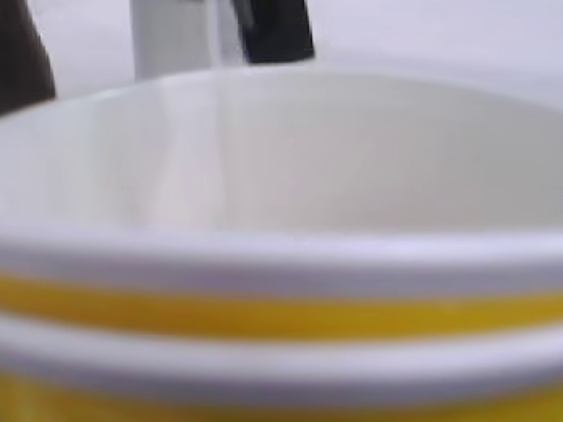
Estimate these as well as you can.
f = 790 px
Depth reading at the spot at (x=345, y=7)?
0.516 meters

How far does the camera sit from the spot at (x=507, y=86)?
0.389 meters

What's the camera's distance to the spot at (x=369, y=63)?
0.425 meters

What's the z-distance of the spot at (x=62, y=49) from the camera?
0.475 meters

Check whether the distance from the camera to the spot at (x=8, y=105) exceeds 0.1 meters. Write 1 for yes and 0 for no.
1

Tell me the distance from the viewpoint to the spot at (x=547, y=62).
0.414 meters

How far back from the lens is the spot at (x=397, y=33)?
0.467 meters

